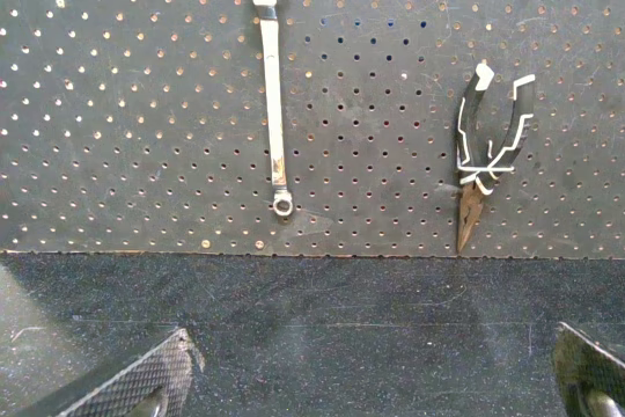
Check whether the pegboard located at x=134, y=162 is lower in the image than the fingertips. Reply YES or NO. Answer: NO.
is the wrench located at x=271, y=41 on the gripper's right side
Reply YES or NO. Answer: NO.
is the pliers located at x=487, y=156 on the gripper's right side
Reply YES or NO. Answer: YES.
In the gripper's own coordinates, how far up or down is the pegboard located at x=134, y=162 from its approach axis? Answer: Go 3.8 cm down.
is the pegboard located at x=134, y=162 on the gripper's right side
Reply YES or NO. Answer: NO.
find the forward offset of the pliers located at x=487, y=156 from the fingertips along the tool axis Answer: It's 25.7 cm.
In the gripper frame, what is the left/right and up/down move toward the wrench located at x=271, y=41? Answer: Shift 8.6 cm left and 6.2 cm up.
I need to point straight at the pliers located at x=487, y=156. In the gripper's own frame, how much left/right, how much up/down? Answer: Move the gripper 9.6 cm right and 3.3 cm down.
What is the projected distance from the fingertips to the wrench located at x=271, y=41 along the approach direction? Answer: Approximately 24.0 cm.
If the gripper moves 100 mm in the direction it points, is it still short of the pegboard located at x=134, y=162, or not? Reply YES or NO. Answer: YES.
